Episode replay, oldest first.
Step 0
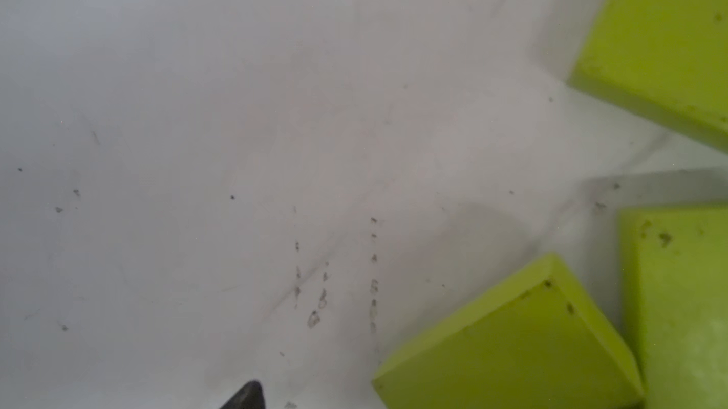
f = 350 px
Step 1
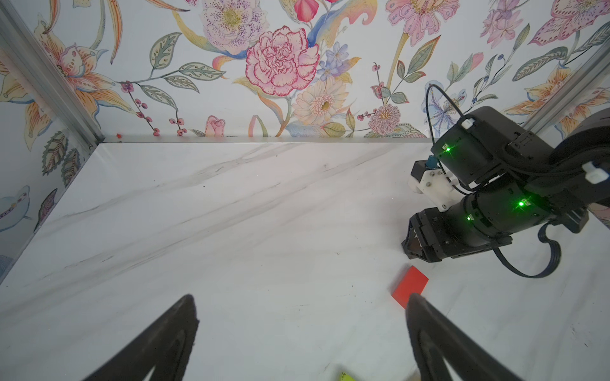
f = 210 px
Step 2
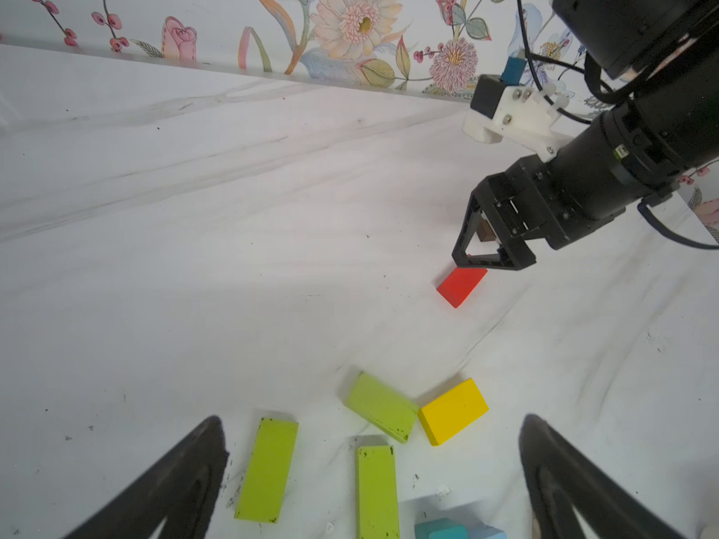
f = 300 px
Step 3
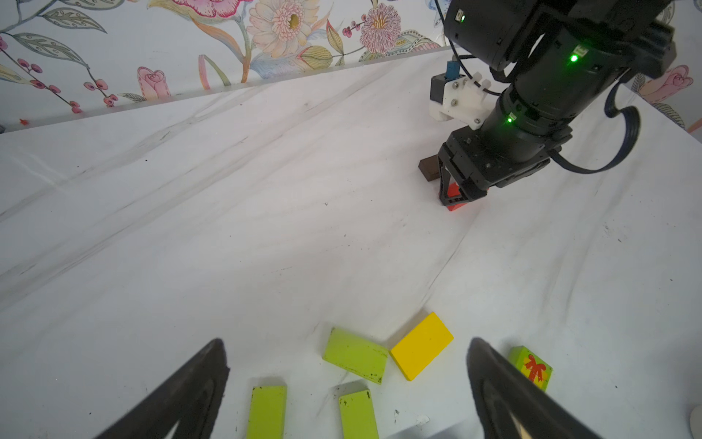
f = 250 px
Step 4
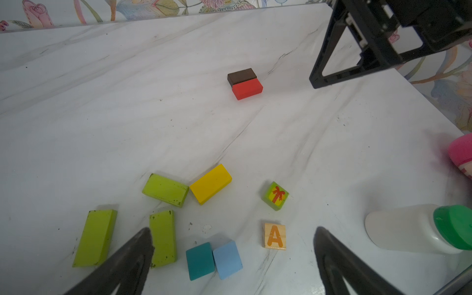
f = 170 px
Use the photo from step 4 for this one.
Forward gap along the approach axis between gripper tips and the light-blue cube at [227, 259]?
5.9 cm.
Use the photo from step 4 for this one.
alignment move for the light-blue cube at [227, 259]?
0.6 cm to the left; 12.0 cm down.
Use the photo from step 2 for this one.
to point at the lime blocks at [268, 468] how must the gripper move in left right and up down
7.6 cm to the left; 14.1 cm down.
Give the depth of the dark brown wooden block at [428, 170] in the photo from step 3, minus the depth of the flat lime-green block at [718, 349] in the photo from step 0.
28.1 cm.
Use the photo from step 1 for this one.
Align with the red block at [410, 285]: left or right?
Right.
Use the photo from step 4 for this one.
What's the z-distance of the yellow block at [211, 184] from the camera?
25.6 cm.
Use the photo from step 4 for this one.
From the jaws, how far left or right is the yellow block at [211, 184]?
3.3 cm to the left.
